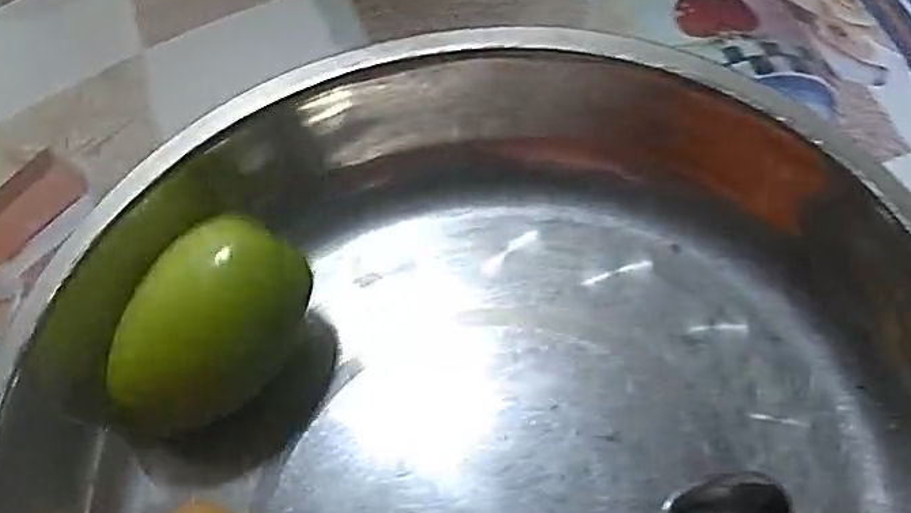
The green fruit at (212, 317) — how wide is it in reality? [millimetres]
I'd estimate 36 millimetres.

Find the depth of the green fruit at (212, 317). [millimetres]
Estimated at 174 millimetres.

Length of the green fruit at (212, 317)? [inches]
Looks like 2.0 inches.

